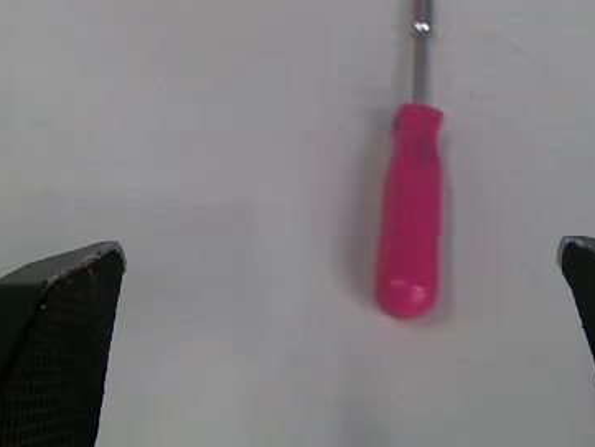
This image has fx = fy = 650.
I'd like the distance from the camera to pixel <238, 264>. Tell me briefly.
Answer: Pixel <238, 264> lies at roughly 0.217 metres from the camera.
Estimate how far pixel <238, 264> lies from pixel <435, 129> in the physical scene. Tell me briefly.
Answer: The segment joining pixel <435, 129> and pixel <238, 264> has a length of 0.093 metres.
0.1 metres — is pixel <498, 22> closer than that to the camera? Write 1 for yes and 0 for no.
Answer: 0
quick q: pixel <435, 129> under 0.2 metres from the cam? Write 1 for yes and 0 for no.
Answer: 0
